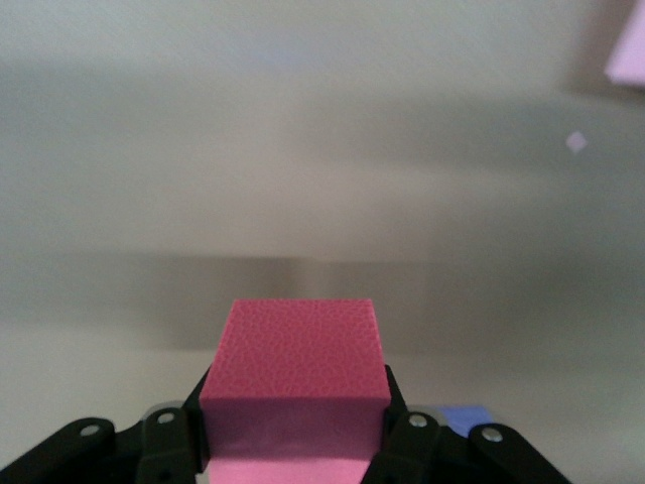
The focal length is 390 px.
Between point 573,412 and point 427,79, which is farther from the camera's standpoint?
point 573,412

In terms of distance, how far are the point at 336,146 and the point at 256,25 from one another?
66mm

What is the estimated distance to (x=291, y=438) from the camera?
0.397 feet

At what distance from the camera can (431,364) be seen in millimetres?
265

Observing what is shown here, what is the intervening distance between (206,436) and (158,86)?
6.13 inches

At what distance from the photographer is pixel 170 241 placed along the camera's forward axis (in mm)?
220

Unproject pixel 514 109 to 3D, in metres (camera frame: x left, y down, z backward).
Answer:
(-0.096, -0.069, -0.197)

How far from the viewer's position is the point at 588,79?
0.192 m

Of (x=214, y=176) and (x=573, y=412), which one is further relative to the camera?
(x=573, y=412)

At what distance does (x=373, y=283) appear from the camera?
237mm

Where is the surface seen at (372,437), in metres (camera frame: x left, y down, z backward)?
(-0.015, 0.060, -0.121)

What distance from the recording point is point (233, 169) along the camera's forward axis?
0.669ft

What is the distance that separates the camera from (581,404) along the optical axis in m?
0.290

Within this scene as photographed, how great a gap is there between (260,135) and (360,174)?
0.182 ft

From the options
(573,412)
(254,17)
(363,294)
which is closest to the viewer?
(254,17)

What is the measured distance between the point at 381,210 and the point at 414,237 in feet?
0.086

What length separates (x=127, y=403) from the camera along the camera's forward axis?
0.272 m

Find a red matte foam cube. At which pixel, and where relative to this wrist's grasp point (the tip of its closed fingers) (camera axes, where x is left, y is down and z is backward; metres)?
(295, 378), offset (-0.001, -0.021, 0.042)
